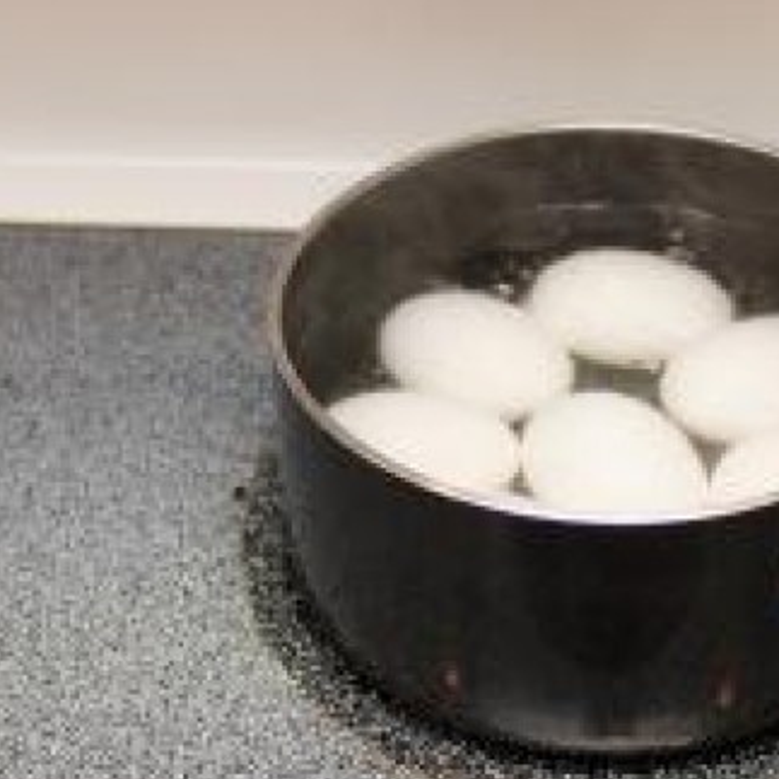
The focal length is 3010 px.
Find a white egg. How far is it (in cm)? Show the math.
Pixel: (625, 305)
Endpoints: (526, 300), (731, 312)
Apparent span = √((731 - 526)² + (312 - 300)²) = 205 px
Real span ≈ 5.9 cm
Distance from the camera = focal length × real span / apparent span = 3010 × 5.9 / 205 = 86.6 cm
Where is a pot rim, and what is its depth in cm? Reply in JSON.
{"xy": [510, 502], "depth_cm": 72.9}
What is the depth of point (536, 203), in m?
0.882
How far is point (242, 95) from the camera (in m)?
0.972
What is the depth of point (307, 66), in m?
0.964
